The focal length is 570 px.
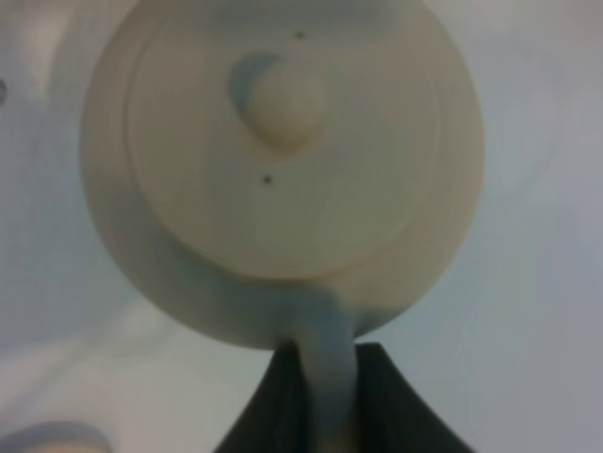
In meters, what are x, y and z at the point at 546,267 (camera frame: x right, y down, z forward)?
(0.134, 0.022, 0.318)

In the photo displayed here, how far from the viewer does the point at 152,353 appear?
9.75 inches

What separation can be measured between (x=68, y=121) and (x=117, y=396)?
0.119 m

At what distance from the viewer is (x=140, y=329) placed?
9.30 inches

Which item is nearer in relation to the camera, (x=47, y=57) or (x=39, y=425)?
(x=47, y=57)

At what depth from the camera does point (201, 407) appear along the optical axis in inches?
11.67

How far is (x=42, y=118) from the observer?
0.169 metres

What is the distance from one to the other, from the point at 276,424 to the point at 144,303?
159 millimetres

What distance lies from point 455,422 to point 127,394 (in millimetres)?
206

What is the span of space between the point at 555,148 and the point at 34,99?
9.58 inches

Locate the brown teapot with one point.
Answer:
(283, 188)

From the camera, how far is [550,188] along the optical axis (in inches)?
11.91

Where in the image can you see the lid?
(189, 113)

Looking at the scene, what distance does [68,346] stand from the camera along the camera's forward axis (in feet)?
0.676

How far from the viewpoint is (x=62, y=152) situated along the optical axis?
0.179 m

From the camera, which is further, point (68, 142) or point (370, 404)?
point (68, 142)

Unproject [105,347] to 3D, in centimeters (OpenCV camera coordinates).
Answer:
(-7.6, 4.6, 22.2)

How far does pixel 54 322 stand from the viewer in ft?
0.646

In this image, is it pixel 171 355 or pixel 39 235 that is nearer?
pixel 39 235
